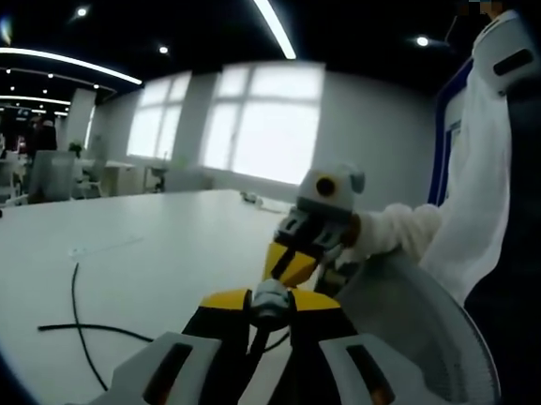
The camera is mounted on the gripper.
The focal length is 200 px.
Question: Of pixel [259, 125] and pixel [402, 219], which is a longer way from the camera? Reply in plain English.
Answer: Pixel [259, 125] is farther.

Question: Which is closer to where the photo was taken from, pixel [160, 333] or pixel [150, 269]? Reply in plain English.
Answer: Pixel [160, 333] is nearer.

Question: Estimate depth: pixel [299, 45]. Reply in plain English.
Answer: I'd say 2.017 m.

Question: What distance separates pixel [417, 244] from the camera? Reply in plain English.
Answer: The depth is 0.278 m.

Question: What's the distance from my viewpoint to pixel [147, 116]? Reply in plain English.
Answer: It's about 2.977 m away.

